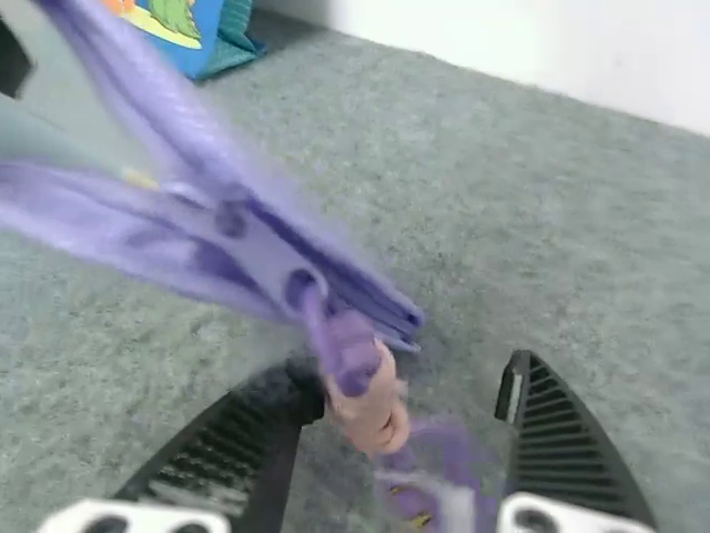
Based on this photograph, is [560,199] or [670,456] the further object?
[560,199]

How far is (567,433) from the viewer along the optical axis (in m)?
0.093

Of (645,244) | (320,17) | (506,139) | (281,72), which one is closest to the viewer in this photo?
(645,244)

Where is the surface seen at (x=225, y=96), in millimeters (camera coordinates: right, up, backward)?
(-117, 143, -421)

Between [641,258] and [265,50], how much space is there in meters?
0.368

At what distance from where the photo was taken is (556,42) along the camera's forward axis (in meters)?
0.388

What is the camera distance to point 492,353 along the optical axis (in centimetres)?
24.8

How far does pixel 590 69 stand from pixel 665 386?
0.258m

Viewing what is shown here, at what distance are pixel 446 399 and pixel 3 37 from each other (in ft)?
0.684

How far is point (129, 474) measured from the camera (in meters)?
0.215

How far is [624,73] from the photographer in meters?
0.372

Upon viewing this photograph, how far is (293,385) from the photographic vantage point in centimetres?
11.3

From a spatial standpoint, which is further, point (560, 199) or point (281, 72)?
point (281, 72)

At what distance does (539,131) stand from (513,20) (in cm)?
9.8

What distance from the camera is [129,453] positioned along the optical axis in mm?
221

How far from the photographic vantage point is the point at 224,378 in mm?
244

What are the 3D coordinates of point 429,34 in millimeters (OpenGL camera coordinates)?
(57, 206, -445)

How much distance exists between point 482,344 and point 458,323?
0.054 feet

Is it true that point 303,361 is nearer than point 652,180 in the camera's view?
Yes

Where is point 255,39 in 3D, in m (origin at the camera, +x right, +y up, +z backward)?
(-0.107, 0.220, -0.487)

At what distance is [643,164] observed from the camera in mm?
342

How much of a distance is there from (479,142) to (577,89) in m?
0.104

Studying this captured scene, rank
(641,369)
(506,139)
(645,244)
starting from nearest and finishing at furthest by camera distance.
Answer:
(641,369) → (645,244) → (506,139)
